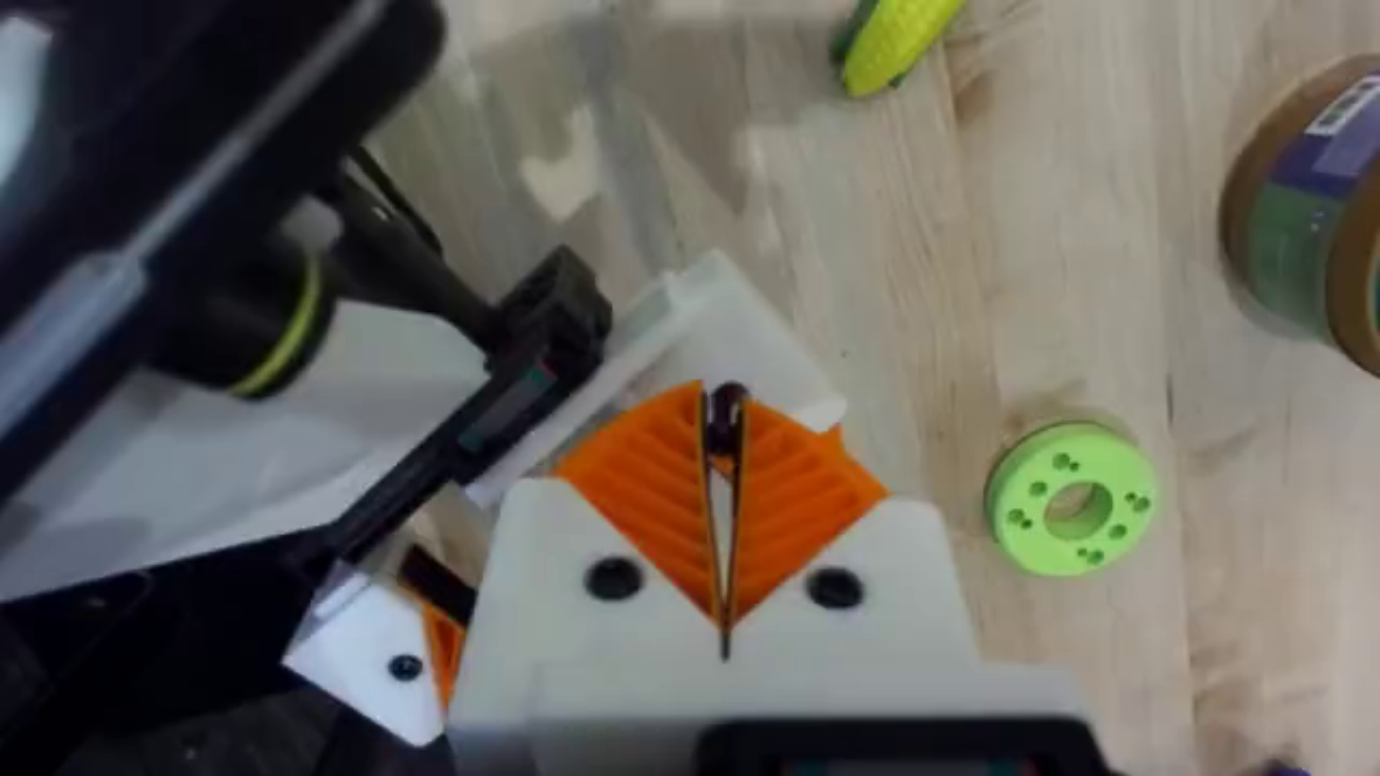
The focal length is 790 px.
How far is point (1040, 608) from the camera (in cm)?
47.3
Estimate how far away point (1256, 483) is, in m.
0.45
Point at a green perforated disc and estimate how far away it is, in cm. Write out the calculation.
Position in the image: (1070, 483)
Opposite edges: (997, 535), (1146, 461)
Apparent span = √((1146 − 997)² + (535 − 461)²) = 166 px
True span ≈ 8.6 cm
Depth = focal length × true span ÷ apparent span = 790 × 8.6 ÷ 166 = 40.9 cm
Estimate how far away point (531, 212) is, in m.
0.37
